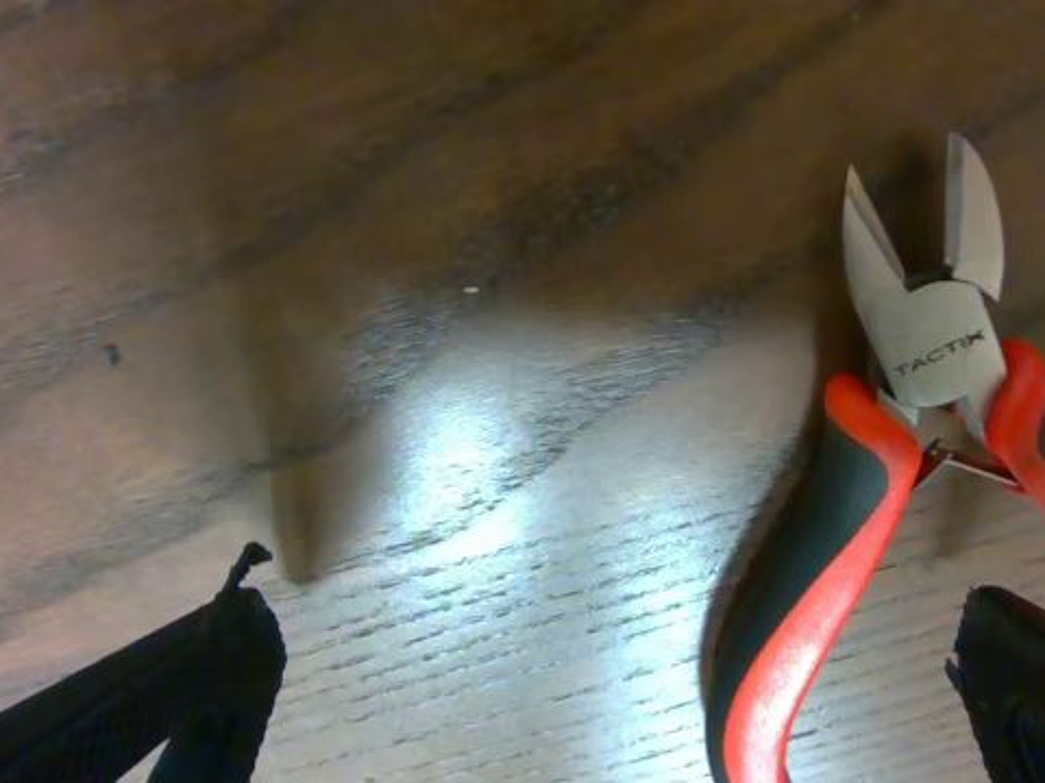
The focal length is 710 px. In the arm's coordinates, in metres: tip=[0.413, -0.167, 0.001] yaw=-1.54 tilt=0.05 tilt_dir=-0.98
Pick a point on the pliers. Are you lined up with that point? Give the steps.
Pliers: at (950, 368)
Spot straight below the gripper: (607, 589)
Gap right in the picture ≈ 0.038 m
Gap up in the picture ≈ 0.041 m
Picture right, in the arm's axes = (cos(yaw), sin(yaw)) = (cos(-1.54), sin(-1.54)) = (0.031, -1.000)
Picture up, in the arm's axes = (-sin(yaw), cos(yaw)) = (1.000, 0.031)
Move = gap right · picture right + gap up · picture up = 0.038 · (0.031, -1.000) + 0.041 · (1.000, 0.031) = (0.042, -0.037) m
Target = tip + move = (0.413, -0.167) + (0.042, -0.037) = (0.455, -0.204) m
Distance to move = √(0.042² + (-0.037)²) = 0.056 m
Lined up (within 0.02 m)? 0.056 ≥ 0.02, so no
